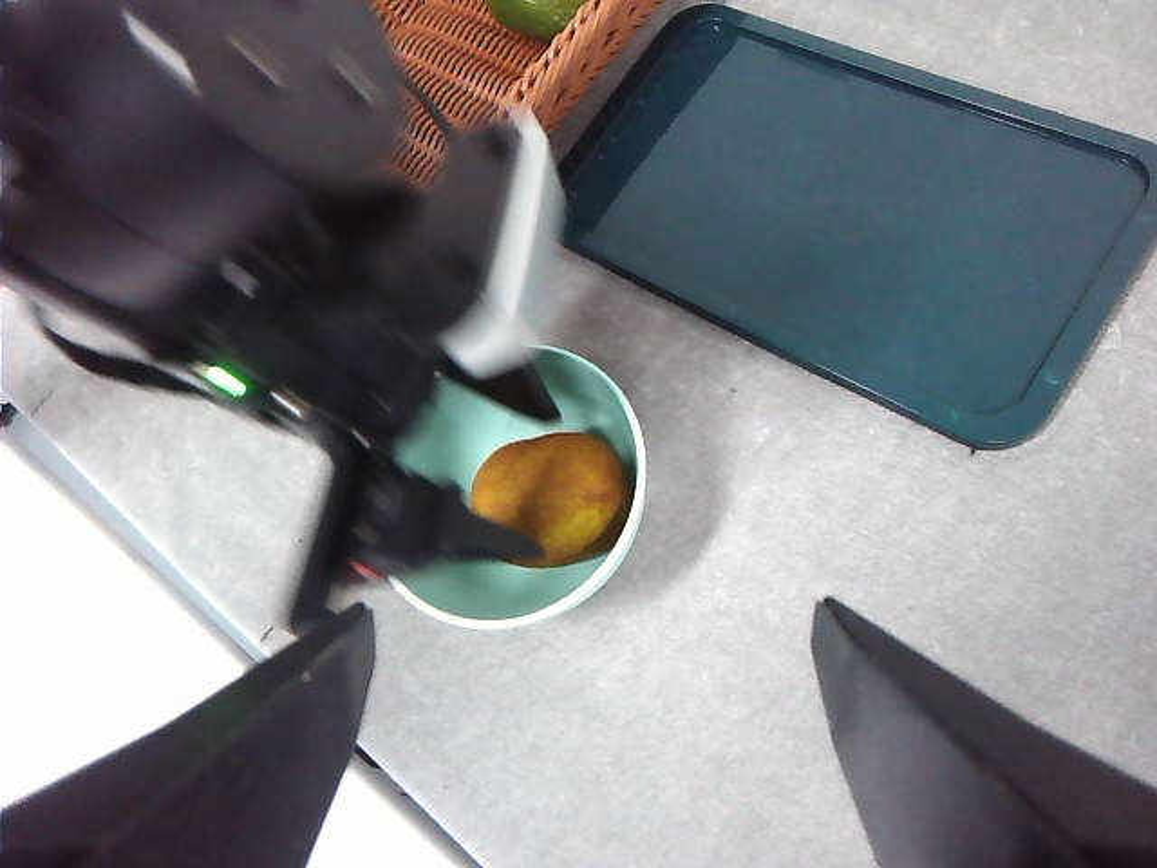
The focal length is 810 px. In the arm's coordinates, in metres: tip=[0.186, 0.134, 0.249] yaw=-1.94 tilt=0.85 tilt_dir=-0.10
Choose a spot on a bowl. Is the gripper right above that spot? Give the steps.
Bowl: at (606, 543)
Where the gripper would land: (756, 747)
Gap right in the image ≈ -0.053 m
Gap up in the image ≈ 0.078 m
Image right, in the arm's axes = (cos(yaw), sin(yaw)) = (cos(-1.94), sin(-1.94)) = (-0.361, -0.933)
Image up, in the arm's axes = (-sin(yaw), cos(yaw)) = (0.933, -0.361)
Move = gap right × image right + gap up × image up = -0.053 × (-0.361, -0.933) + 0.078 × (0.933, -0.361) = (0.092, 0.021) m
Target = tip + move = (0.186, 0.134) + (0.092, 0.021) = (0.278, 0.155) m
Distance to move = √(0.092² + 0.021²) = 0.094 m
Lined up (within 0.02 m)? 0.094 ≥ 0.02, so no
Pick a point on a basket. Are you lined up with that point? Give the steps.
Basket: at (481, 55)
Where the gripper would land: (756, 747)
Gap right in the image ≈ -0.127 m
Gap up in the image ≈ 0.383 m
Image right, in the arm's axes = (cos(yaw), sin(yaw)) = (cos(-1.94), sin(-1.94)) = (-0.361, -0.933)
Image up, in the arm's axes = (-sin(yaw), cos(yaw)) = (0.933, -0.361)
Move = gap right × image right + gap up × image up = -0.127 × (-0.361, -0.933) + 0.383 × (0.933, -0.361) = (0.403, -0.020) m
Target = tip + move = (0.186, 0.134) + (0.403, -0.020) = (0.589, 0.114) m
Distance to move = √(0.403² + (-0.020)²) = 0.403 m
Lined up (within 0.02 m)? 0.403 ≥ 0.02, so no
